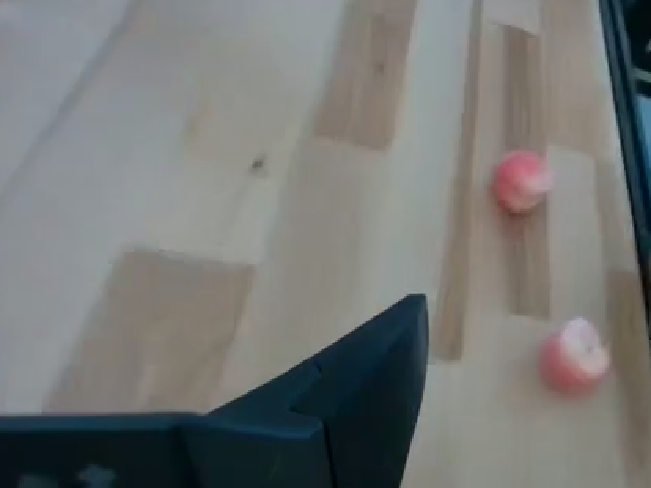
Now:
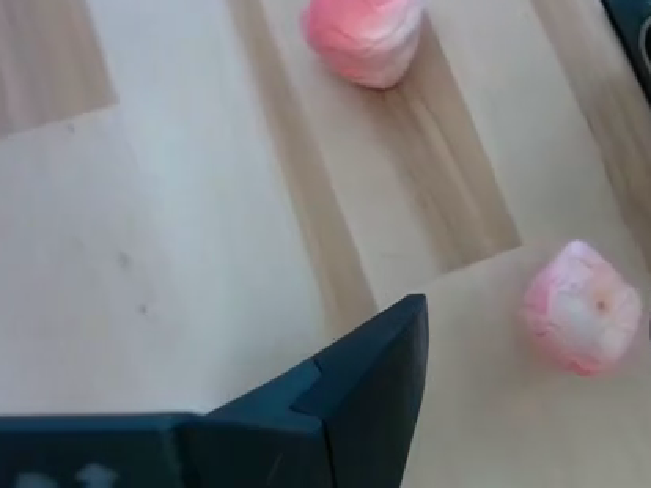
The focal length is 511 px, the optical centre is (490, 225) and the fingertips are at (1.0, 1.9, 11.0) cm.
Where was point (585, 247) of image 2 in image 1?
[589, 322]
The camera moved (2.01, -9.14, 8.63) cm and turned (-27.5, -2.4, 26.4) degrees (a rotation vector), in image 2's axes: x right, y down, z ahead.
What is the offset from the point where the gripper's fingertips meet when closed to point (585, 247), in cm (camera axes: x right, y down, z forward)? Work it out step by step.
Same point in image 1: (589, 322)
Lens distortion: small
Without the rotation = (589, 322) rotated by (27.5, 2.4, -26.4) degrees = (592, 16)
Disparity in y = 16 − 247 = -231 px
Pixels from centre = 16 − 225 = -209 px
Depth = (focal length × move down − pixels from centre × move ahead) ÷ disparity = (511 × (-9.14) − (-209) × 8.63) ÷ (-231) = (-4670.54 − (-1803.67)) ÷ (-231) = -2866.87 ÷ (-231) = 12.4 cm
Right of the camera = (x − centre x) × depth ÷ focal length = (585 − 490) × 12.4 ÷ 511 = 2.3 cm
Down from the camera = (y − centre y) × depth ÷ focal length = (247 − 225) × 12.4 ÷ 511 = 0.5 cm
Offset = (right, down, depth) − fingertips = (2.3, 0.5, 12.4) − (1.0, 1.9, 11.0) = (1.3, -1.4, 1.4) cm
Between the fingers? no
